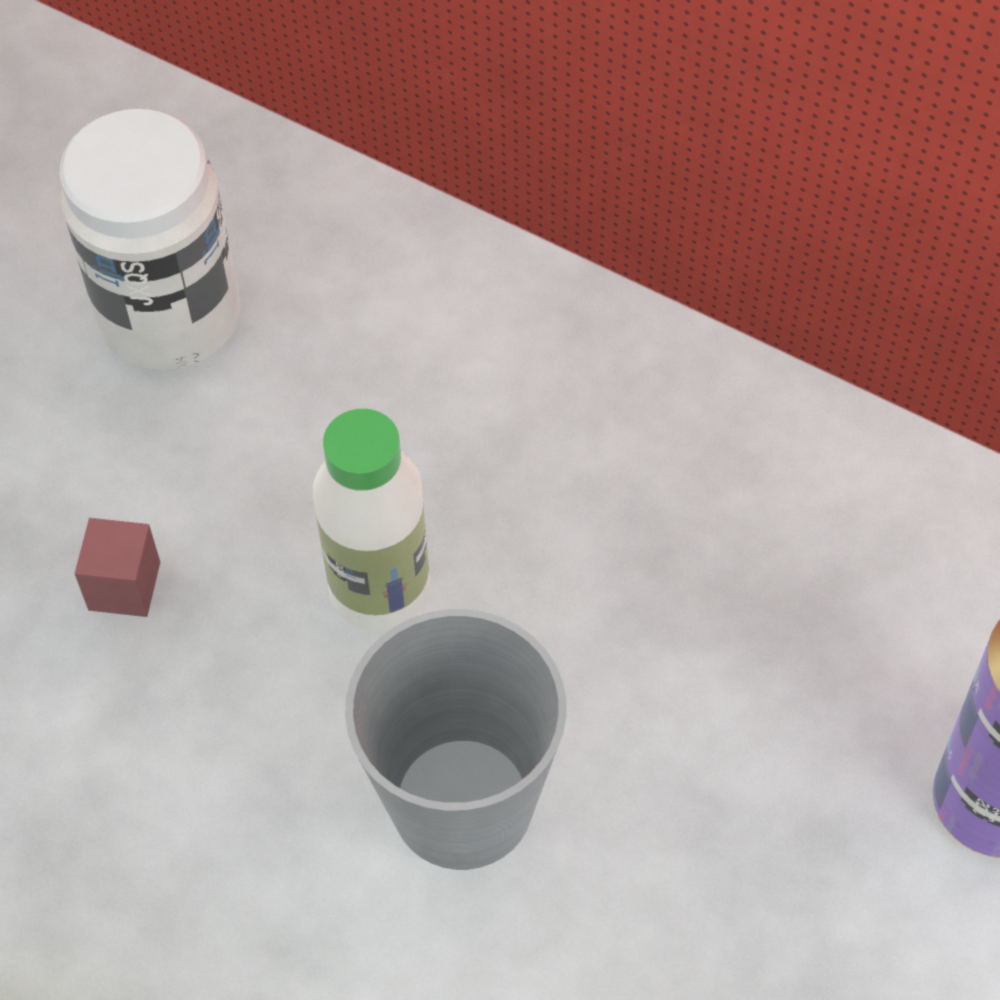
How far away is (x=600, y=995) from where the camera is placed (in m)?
0.856

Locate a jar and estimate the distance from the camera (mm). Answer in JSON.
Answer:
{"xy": [150, 238], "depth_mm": 926}

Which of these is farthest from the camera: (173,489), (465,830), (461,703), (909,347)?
(909,347)

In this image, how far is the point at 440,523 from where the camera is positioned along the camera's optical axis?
0.966 meters

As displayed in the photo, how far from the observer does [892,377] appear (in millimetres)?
1417

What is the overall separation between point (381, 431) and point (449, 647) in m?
0.089

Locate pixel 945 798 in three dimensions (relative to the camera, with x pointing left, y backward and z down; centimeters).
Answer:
(-17.9, -87.2, 12.0)

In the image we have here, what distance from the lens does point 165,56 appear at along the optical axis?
1595mm

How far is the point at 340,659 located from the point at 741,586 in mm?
177

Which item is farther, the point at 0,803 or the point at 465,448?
the point at 465,448

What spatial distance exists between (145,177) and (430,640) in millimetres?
240

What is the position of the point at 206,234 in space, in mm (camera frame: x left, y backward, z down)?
(127, -943, -115)

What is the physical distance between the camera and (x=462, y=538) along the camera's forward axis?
0.962 meters

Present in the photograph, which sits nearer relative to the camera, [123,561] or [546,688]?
[546,688]

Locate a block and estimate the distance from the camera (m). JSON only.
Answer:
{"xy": [117, 567], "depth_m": 0.919}

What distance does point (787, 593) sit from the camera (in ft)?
3.104

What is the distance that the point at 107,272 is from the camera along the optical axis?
944 mm

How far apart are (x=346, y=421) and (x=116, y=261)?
0.494ft

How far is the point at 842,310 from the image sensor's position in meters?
1.390
